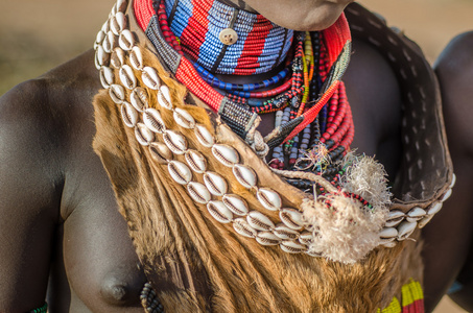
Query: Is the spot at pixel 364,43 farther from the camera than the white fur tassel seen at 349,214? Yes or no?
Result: yes
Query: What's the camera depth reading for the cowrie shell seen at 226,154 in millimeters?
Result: 686 millimetres
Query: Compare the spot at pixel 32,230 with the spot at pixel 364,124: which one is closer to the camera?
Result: the spot at pixel 32,230
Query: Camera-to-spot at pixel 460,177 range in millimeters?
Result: 888 millimetres
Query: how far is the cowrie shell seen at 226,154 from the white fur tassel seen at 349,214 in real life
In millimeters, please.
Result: 111 millimetres
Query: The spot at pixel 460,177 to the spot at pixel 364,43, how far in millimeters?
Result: 176 millimetres
